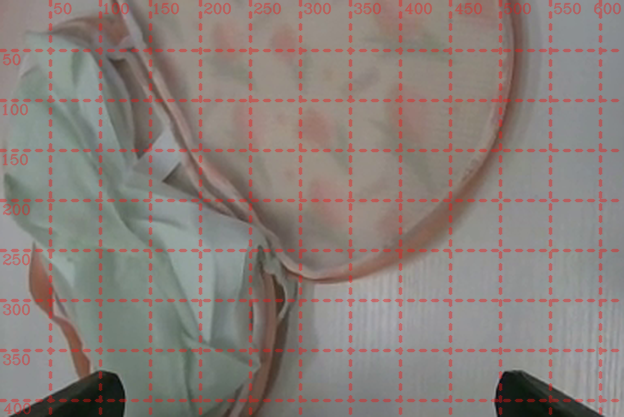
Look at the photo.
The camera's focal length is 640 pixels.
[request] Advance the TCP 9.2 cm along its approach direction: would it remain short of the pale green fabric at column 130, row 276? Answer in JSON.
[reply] {"answer": true}
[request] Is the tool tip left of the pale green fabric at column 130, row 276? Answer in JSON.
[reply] {"answer": false}
